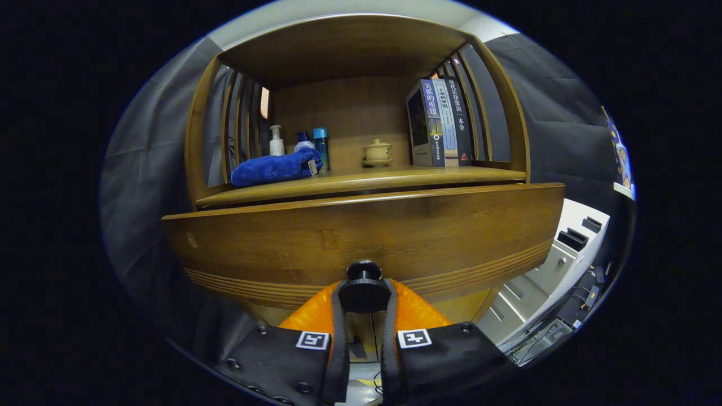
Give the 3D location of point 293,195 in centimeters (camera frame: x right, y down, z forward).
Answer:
(-9.3, -2.2, 22.3)

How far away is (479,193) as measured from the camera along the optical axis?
158mm

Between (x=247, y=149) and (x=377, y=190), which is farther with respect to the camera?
(x=247, y=149)

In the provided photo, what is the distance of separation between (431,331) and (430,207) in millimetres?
119

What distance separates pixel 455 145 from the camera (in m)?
0.360

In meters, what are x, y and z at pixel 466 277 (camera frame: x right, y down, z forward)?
(0.115, 0.089, 0.178)

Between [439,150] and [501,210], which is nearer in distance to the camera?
[501,210]

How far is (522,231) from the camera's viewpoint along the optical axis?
0.173 metres

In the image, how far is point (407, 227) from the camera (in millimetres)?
164

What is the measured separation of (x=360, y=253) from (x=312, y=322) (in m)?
0.092

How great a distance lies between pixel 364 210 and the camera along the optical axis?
158mm

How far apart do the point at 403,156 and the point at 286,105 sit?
458mm

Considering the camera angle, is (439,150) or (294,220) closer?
(294,220)

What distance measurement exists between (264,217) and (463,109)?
0.472m

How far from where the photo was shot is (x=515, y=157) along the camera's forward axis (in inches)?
8.90

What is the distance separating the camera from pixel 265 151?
48.0cm

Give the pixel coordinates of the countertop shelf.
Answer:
[361, 181]

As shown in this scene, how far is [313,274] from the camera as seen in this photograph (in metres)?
0.174
